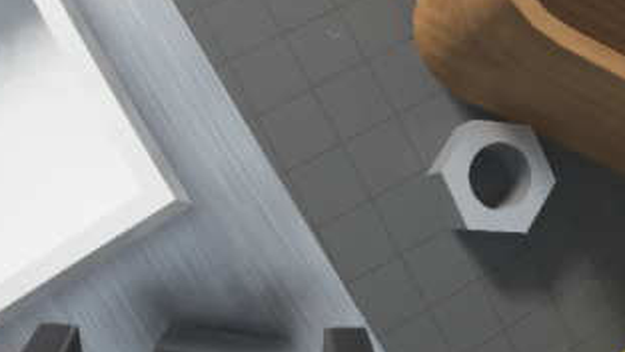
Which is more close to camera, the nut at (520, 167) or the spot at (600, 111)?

spot at (600, 111)

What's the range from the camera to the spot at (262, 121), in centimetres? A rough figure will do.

24

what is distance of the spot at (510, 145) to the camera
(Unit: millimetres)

231

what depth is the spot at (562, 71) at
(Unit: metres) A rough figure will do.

0.18

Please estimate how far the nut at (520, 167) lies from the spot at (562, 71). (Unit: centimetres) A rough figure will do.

6

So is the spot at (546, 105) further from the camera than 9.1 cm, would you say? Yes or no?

yes

